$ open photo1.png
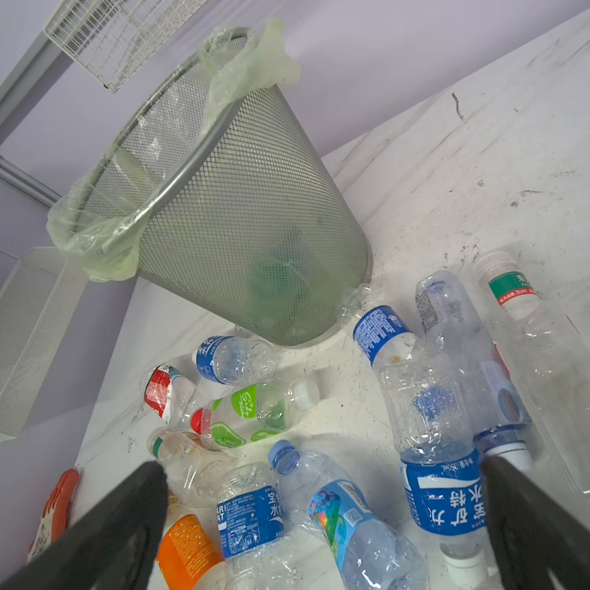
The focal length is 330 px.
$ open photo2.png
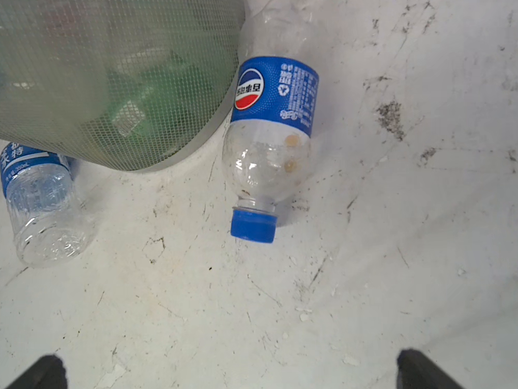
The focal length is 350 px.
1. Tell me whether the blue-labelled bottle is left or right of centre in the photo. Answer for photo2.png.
left
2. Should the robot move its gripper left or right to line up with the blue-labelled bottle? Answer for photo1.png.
right
